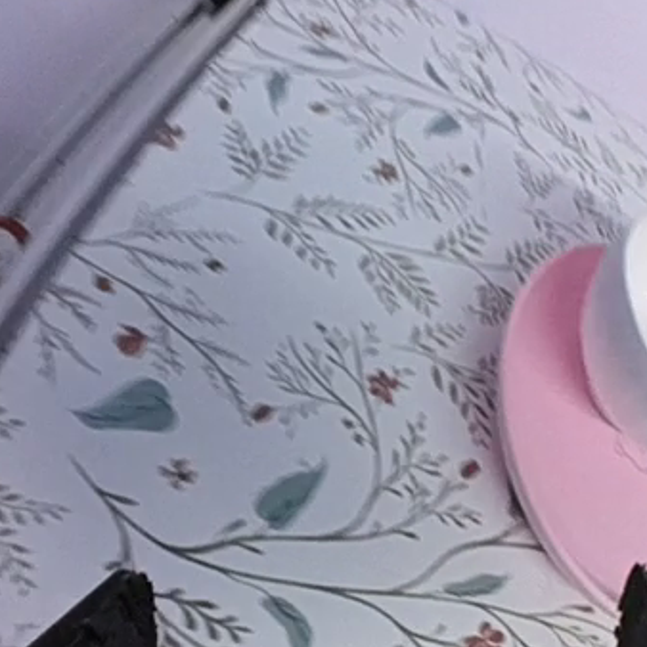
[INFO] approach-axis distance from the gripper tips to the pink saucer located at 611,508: 13 centimetres
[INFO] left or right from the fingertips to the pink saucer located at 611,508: Right
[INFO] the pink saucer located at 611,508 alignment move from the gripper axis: Right by 10 centimetres / down by 11 centimetres
